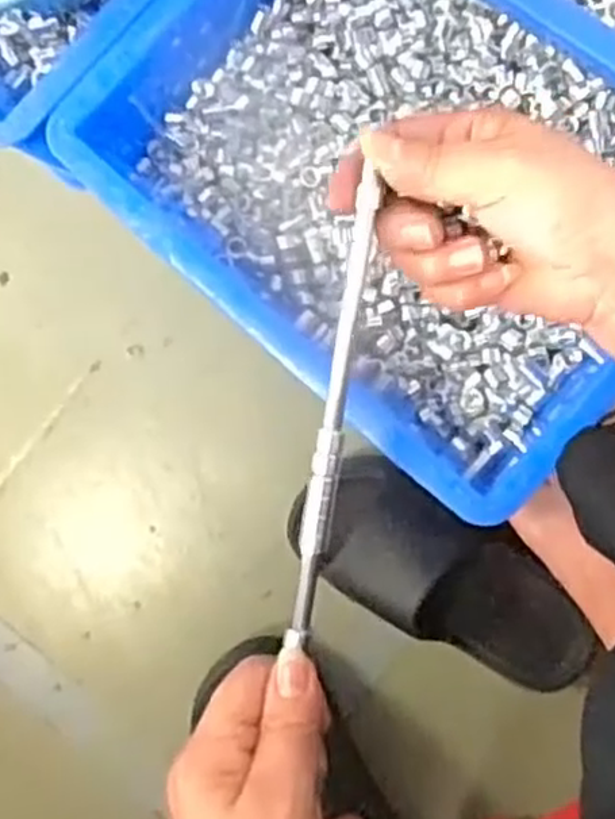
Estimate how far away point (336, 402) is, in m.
0.356
